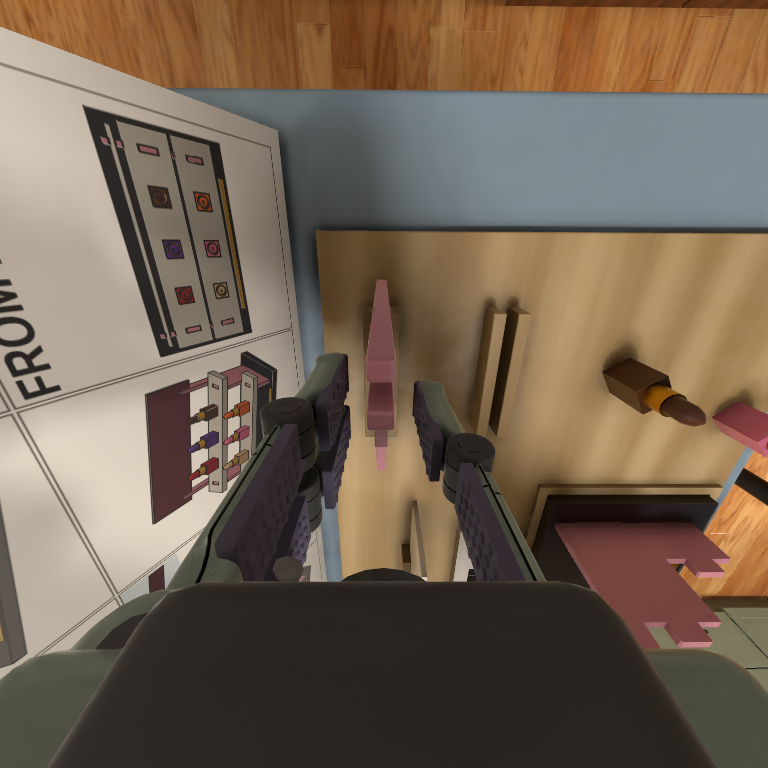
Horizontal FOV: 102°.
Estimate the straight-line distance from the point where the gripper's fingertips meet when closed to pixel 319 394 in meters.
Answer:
0.036

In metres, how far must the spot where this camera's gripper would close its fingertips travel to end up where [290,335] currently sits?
0.111

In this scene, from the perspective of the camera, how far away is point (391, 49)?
2.613ft

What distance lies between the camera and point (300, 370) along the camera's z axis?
0.227 m

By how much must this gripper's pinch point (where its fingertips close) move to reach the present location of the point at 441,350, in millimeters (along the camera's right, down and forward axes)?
(42, -38, 87)

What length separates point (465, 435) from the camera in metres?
0.102

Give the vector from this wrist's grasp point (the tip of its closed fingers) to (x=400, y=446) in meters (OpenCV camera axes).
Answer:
(0.015, 0.037, 0.121)

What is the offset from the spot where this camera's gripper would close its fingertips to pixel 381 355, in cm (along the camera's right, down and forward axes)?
(0.1, -2.0, -6.9)

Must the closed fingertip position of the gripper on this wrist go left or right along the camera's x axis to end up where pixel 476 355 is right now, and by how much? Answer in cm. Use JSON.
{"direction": "right", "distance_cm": 6.7}

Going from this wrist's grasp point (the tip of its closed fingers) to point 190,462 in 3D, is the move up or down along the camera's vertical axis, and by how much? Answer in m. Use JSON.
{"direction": "down", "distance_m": 0.028}

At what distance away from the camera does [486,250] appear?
0.632 feet

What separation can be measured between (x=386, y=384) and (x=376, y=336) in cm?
1.2

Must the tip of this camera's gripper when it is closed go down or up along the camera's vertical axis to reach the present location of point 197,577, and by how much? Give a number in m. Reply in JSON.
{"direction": "down", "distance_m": 0.018}

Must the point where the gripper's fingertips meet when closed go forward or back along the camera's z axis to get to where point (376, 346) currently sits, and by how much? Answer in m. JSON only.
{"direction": "back", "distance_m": 0.063}

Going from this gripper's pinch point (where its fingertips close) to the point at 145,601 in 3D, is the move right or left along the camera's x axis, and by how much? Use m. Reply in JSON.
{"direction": "left", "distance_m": 0.031}

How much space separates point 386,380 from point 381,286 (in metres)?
0.109

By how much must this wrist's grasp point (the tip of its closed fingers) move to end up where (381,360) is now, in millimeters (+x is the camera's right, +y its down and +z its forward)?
(1, -19, -70)

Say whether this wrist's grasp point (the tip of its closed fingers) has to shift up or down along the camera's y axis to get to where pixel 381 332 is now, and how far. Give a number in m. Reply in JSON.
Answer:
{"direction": "up", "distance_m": 0.027}

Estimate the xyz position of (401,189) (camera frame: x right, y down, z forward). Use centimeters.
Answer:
(1.1, -11.7, 18.8)
